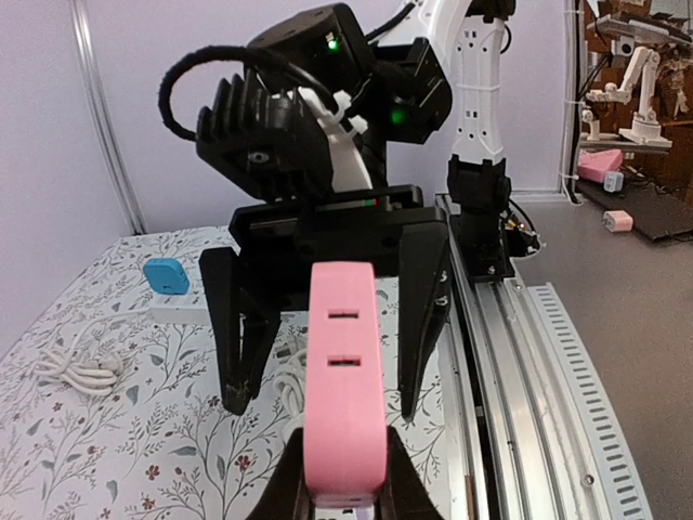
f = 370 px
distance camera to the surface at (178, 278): 479 mm
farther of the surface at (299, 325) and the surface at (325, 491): The surface at (299, 325)
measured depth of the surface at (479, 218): 513 mm
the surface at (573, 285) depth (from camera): 443 mm
